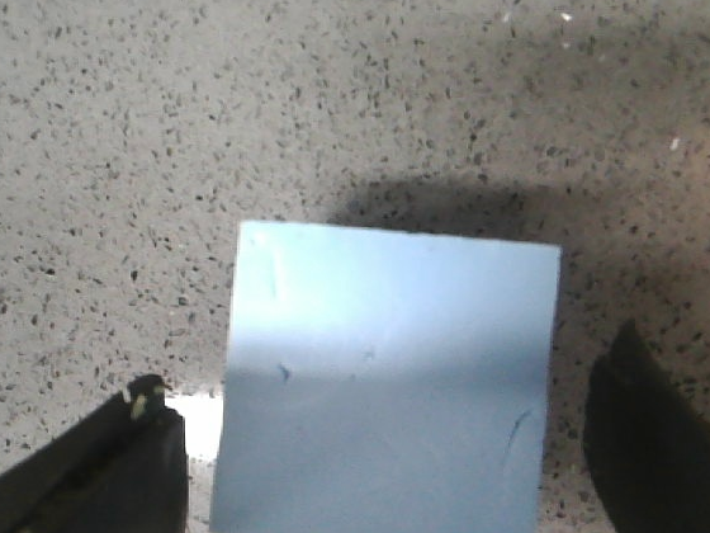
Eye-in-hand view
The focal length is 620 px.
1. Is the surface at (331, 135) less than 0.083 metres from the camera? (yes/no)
No.
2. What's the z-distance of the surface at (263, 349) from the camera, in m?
0.117
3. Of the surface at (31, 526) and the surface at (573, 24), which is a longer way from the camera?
surface at (573, 24)
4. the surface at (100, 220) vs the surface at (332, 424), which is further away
surface at (100, 220)
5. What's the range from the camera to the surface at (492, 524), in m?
0.111
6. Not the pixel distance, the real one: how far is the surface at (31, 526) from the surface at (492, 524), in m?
0.073
